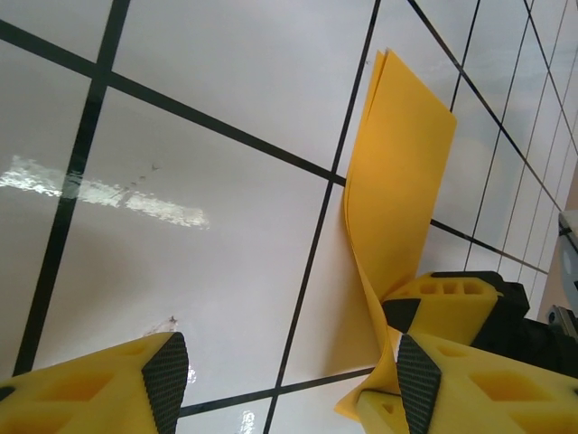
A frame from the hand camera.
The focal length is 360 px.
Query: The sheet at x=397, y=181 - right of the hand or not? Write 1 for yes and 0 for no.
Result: 1
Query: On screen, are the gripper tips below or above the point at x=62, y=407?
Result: above
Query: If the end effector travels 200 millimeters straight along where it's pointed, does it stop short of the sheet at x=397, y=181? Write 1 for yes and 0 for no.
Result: 0
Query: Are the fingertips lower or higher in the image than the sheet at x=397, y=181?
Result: lower
